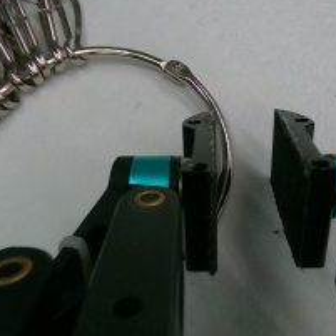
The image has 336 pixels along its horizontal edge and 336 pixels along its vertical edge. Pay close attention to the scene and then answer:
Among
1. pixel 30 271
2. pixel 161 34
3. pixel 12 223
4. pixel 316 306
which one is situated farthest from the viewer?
pixel 161 34

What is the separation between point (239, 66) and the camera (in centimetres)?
12.5

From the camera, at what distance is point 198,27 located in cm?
13.6

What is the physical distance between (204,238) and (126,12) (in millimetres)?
104

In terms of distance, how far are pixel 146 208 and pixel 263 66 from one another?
77 mm

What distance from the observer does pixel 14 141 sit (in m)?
0.128

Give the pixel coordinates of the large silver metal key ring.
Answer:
(87,139)

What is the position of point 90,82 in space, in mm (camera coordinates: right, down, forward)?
(-27, -31, 134)

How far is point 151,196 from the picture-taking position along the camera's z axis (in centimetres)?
7.6

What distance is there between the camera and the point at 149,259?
0.196 ft

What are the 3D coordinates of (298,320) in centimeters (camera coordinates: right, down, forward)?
(3.3, 3.9, 8.9)

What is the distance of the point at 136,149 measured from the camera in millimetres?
120

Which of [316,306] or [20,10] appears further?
[20,10]

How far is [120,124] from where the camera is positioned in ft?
0.410

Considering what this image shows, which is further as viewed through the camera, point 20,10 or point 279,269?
point 20,10

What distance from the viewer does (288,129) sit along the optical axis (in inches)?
3.42

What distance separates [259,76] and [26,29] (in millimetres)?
88
